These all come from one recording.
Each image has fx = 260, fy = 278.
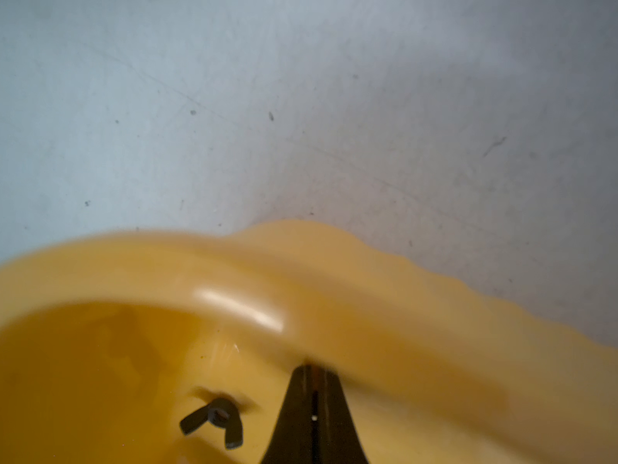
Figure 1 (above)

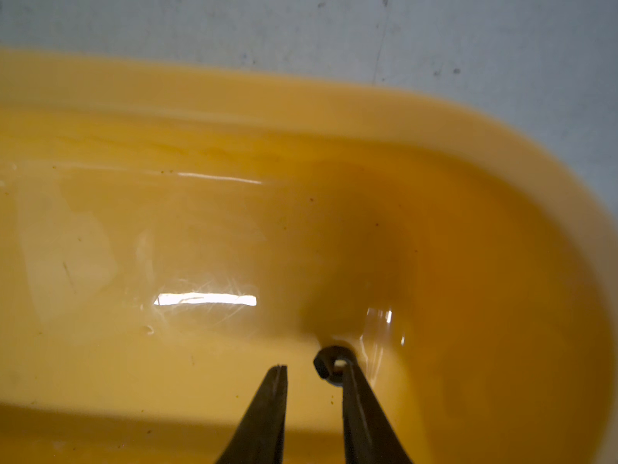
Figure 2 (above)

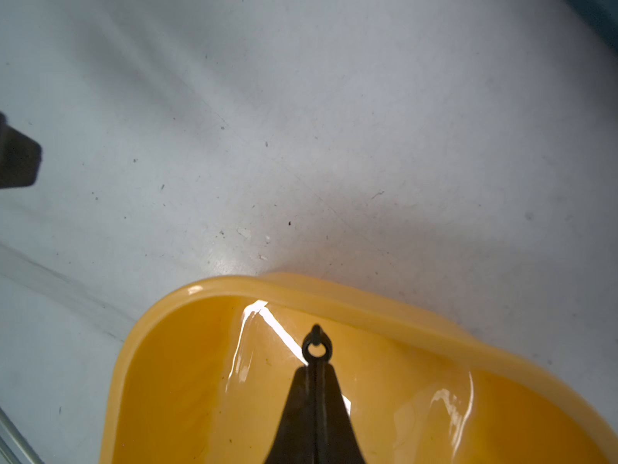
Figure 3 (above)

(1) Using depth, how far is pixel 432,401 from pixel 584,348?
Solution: 7.3 cm
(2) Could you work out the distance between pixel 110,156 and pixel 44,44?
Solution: 7.7 cm
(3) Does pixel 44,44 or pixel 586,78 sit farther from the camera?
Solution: Pixel 44,44
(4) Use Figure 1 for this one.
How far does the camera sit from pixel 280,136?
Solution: 8.2 cm
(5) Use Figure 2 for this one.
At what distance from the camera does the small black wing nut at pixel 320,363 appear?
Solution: 11.1 cm
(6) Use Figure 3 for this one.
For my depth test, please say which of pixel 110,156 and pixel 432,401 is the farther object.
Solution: Pixel 110,156
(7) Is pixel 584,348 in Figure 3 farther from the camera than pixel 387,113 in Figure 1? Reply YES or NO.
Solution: YES
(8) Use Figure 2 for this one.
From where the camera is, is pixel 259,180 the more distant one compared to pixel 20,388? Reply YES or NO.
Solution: NO
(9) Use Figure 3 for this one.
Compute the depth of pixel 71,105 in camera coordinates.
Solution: 16.5 cm
